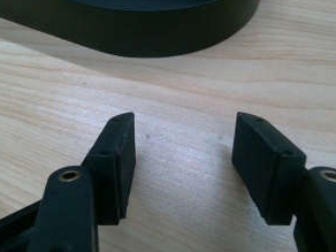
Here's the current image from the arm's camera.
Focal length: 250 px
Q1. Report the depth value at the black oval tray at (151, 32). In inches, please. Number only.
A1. 4.9

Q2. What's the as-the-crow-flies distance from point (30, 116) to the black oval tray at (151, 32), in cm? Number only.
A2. 7.2

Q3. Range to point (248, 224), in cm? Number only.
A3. 9.8

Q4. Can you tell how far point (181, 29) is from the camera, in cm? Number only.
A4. 12.4

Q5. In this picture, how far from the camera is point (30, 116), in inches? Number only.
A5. 4.8

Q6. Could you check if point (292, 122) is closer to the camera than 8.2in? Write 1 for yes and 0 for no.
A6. 1

